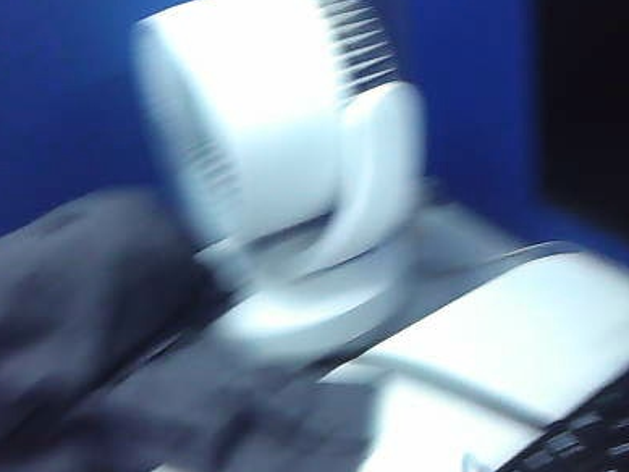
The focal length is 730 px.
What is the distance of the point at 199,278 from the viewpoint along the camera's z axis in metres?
0.599

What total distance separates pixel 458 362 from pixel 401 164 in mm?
154

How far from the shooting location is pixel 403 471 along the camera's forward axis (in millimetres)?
462

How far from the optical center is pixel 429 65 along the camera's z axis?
2.506 ft

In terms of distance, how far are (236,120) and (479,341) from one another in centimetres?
24.2

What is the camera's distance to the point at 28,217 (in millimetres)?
668

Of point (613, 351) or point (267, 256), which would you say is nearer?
point (613, 351)

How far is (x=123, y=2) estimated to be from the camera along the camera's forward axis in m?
0.634

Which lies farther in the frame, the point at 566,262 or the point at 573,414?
the point at 566,262

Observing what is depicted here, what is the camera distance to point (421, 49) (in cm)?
76.5

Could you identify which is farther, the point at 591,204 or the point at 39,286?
the point at 39,286

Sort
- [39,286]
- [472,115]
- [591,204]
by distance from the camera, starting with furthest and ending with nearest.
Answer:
[472,115] > [39,286] > [591,204]

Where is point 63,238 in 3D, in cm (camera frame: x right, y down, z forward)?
(-17.4, 0.1, 52.5)

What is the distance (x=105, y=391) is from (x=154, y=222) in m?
0.130

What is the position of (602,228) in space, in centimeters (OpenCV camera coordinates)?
(16.3, -0.4, 40.9)

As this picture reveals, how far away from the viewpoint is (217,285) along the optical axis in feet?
2.048

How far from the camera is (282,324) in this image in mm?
607

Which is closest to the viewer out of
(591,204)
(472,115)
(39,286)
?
(591,204)

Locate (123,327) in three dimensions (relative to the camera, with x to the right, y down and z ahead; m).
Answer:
(-0.133, 0.063, 0.528)

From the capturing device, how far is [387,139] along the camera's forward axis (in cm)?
54.3

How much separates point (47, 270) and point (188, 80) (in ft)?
0.544

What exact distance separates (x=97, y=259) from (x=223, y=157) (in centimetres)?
11.6

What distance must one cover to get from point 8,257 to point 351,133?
0.249 m
